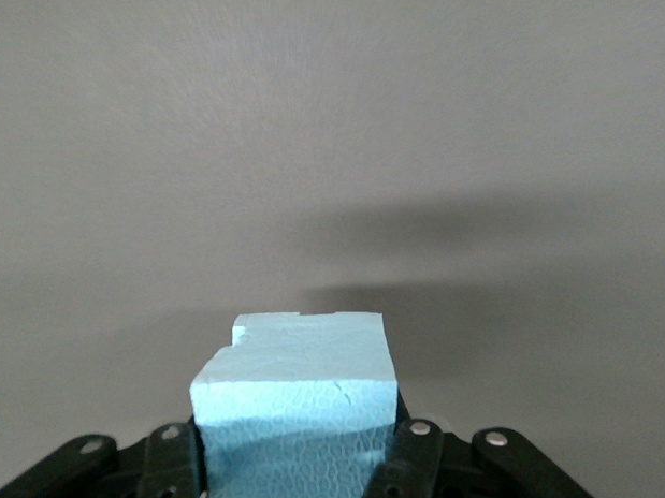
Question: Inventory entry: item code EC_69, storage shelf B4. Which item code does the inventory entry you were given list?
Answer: EC_69

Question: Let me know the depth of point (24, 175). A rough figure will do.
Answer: 247mm

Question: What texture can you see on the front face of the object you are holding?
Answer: It has a bumpy, wrinkled texture like a web of small cells.

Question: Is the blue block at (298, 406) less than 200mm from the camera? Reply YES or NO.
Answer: YES

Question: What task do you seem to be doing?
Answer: Gripping and holding an object

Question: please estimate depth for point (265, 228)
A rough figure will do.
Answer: 251mm

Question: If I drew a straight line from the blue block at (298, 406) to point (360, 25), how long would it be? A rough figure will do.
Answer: 199mm

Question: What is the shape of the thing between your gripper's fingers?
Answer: Roughly a rectangular block

